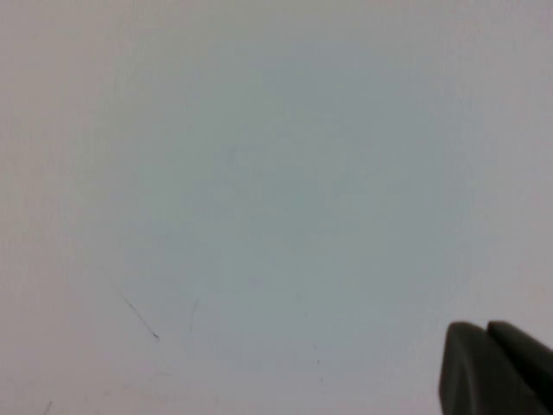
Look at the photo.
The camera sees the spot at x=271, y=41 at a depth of 15.4 in.
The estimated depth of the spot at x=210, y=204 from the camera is 15.9 in.
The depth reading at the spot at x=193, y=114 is 15.7 in.
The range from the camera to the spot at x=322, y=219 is 15.7 in.
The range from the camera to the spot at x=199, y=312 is 16.3 in.
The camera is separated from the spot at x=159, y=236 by 16.2 in.
